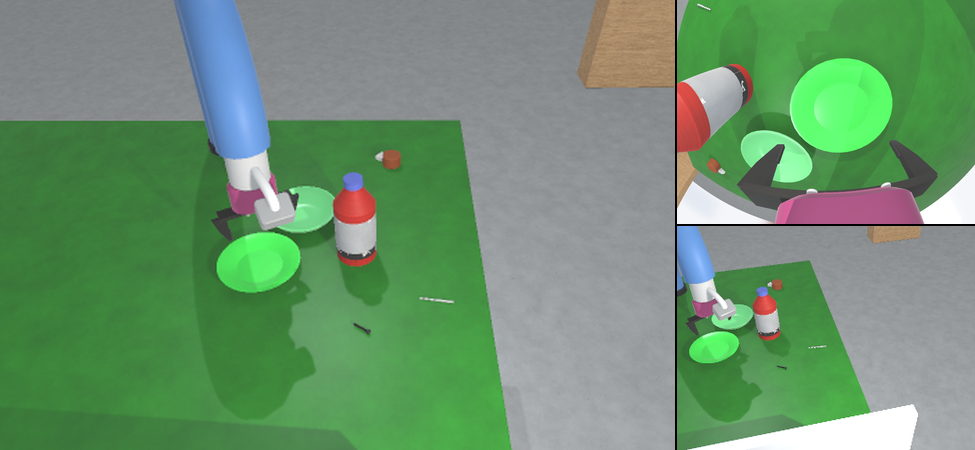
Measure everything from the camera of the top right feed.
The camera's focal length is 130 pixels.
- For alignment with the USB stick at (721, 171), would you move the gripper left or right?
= left
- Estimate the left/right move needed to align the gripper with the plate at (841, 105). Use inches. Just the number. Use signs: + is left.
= -0.4
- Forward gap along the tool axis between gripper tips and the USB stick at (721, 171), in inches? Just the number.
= 2.9
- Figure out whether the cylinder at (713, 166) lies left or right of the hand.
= left
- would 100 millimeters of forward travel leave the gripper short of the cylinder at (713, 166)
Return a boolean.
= false
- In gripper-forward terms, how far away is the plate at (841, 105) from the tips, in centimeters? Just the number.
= 8.1
